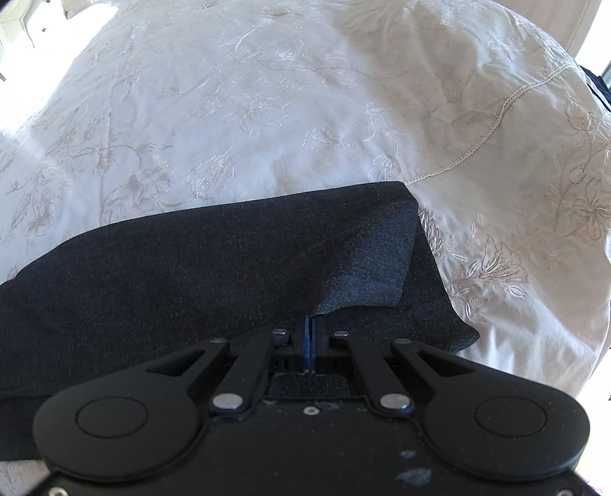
Who is nearer to the camera, the pants at (191, 260) or the bedspread at (267, 95)?
A. the pants
B. the bedspread
-> A
In this picture, how far from the camera is point (421, 233)?
A. 36 cm
B. 25 cm
-> B
distance from camera to point (233, 109)?
A. 67 cm
B. 32 cm
-> B
